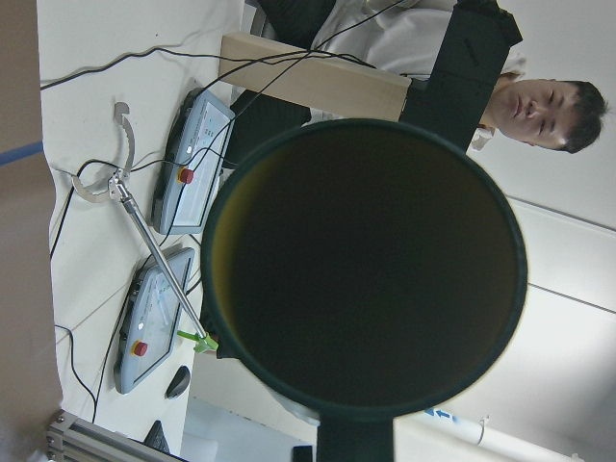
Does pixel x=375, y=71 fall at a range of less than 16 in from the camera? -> no
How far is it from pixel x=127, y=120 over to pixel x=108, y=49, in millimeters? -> approx. 106 mm
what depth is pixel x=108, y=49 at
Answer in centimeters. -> approx. 60.1 cm
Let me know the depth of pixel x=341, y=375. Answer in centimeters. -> approx. 15.8 cm
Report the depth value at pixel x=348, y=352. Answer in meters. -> approx. 0.163 m
